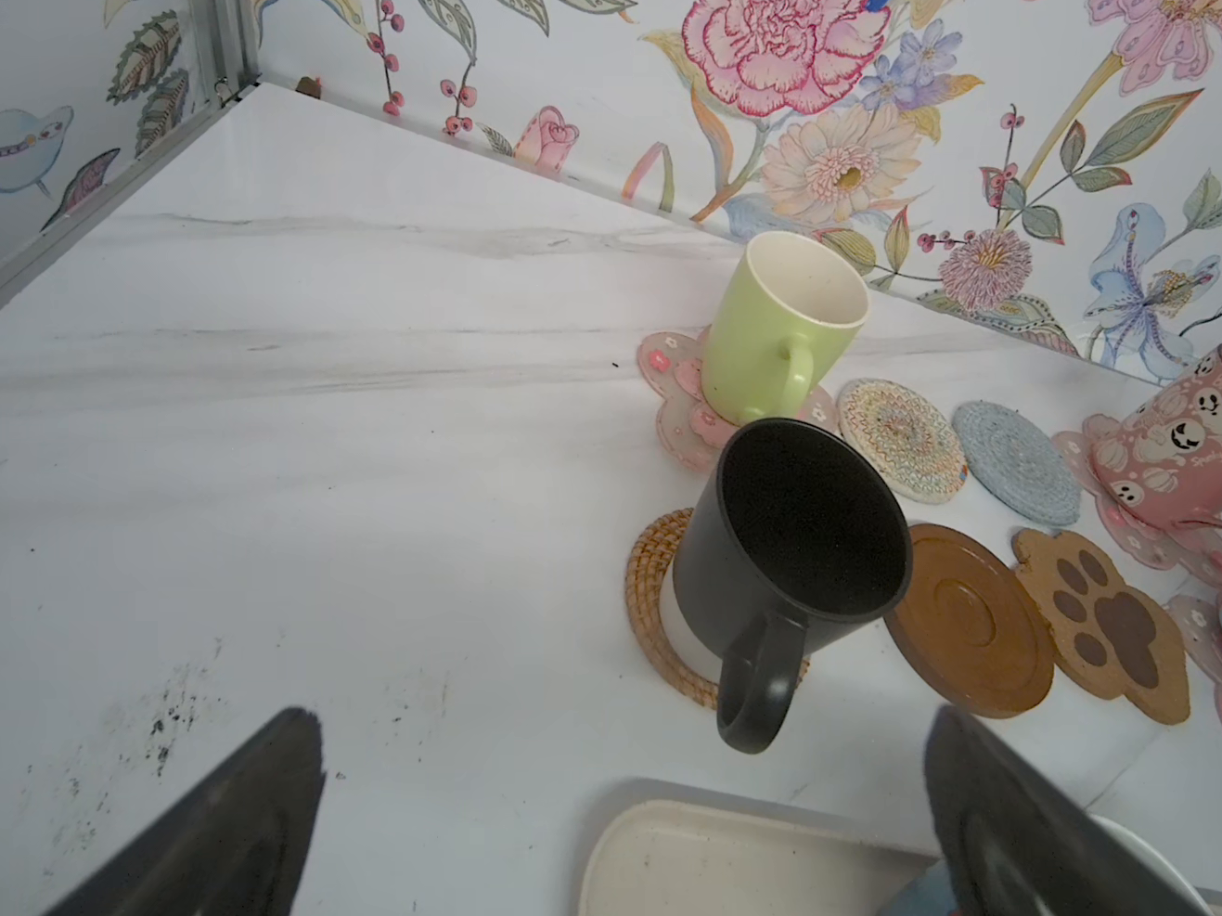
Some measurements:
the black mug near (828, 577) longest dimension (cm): 11
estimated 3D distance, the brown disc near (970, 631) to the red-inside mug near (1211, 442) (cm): 24
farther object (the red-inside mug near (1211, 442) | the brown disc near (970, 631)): red-inside mug
